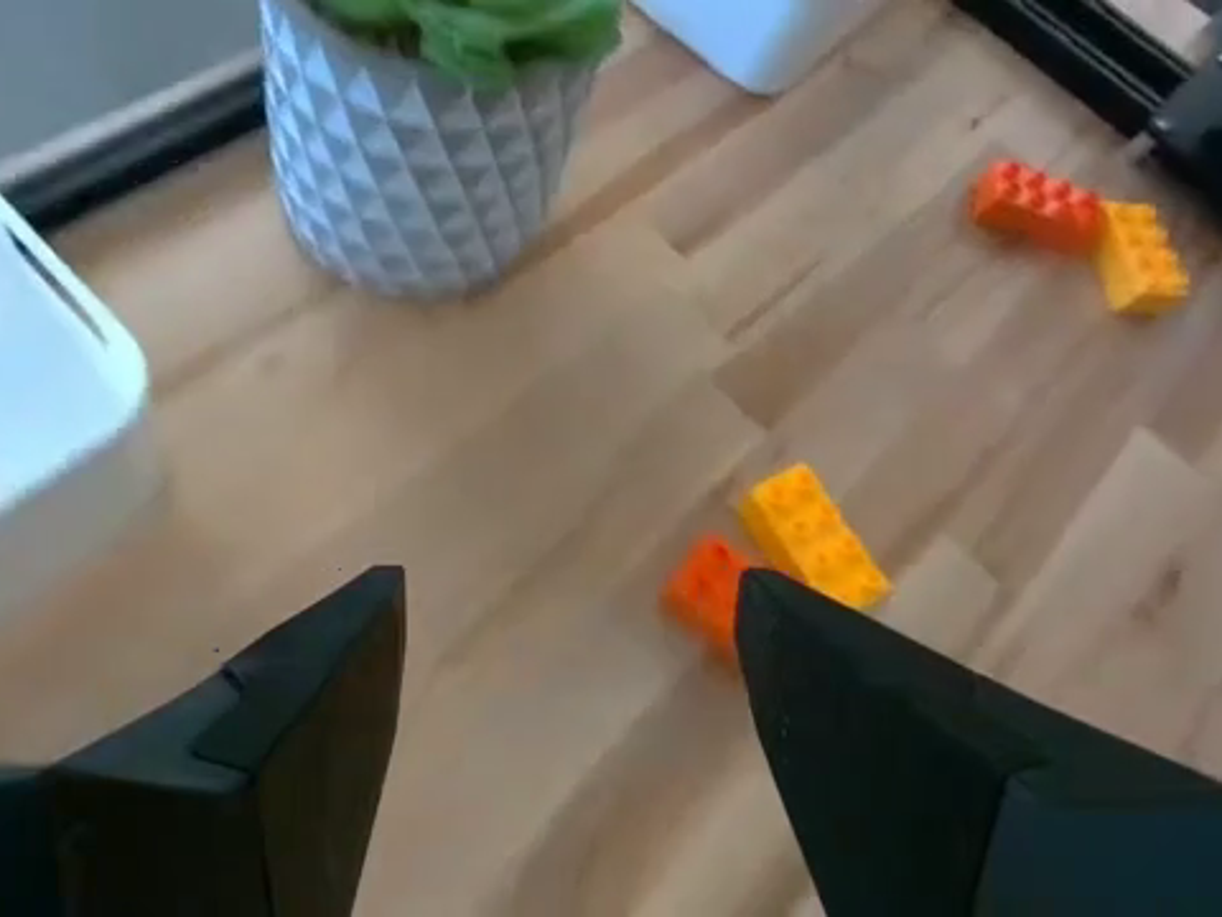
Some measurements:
Is the red-orange block at (x=1032, y=207) too big across to fit between gripper fingers set to 88 millimeters? Answer yes or no.
no
the move from the red-orange block at (x=1032, y=207) to the yellow-orange brick at (x=1141, y=266) in camera left/right, up/down, forward/back?
right by 58 millimeters; down by 34 millimeters; back by 6 millimeters
